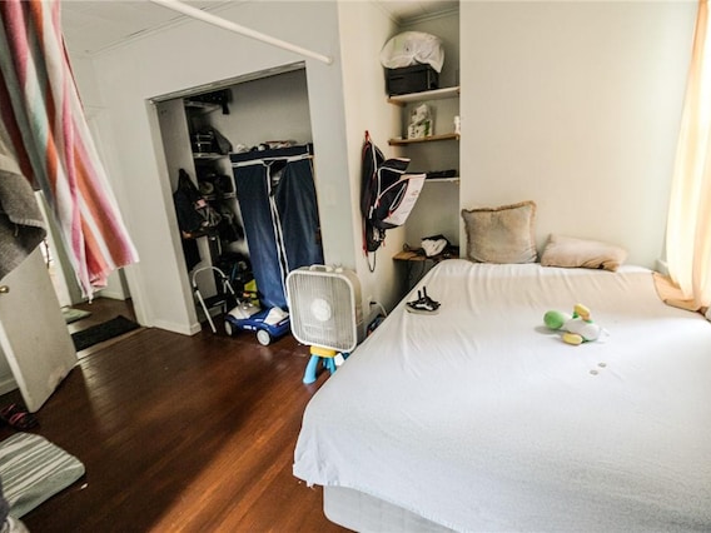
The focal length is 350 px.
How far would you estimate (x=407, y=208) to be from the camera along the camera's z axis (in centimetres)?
236

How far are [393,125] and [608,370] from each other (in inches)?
92.5

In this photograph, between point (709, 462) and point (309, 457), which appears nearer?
point (709, 462)

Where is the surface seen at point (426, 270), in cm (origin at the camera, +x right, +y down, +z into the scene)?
(67, 4, 326)

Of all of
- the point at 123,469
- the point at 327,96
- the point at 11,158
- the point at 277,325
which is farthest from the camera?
the point at 277,325

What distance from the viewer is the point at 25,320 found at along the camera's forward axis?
227 cm

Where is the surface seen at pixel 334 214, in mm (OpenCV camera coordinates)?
(-140, -357, 2385)

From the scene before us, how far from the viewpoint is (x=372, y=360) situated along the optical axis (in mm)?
1353

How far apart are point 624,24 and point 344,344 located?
2.63 m

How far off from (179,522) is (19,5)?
1742 mm

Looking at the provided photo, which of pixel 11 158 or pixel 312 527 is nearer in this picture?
pixel 11 158

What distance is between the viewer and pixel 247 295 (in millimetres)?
3236

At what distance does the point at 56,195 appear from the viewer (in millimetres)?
770

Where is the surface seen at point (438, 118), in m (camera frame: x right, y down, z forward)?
(0.70, -1.25, 2.91)

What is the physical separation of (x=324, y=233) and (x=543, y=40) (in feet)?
6.45

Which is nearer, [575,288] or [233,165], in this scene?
[575,288]

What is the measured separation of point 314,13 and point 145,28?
4.56 ft

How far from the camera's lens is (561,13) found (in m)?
2.24

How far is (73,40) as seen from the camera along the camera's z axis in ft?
8.55

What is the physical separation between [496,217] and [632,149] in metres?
0.92

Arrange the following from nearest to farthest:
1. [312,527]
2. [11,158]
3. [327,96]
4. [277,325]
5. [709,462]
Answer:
[11,158]
[709,462]
[312,527]
[327,96]
[277,325]

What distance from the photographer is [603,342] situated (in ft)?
4.61

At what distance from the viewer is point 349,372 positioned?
50.7 inches
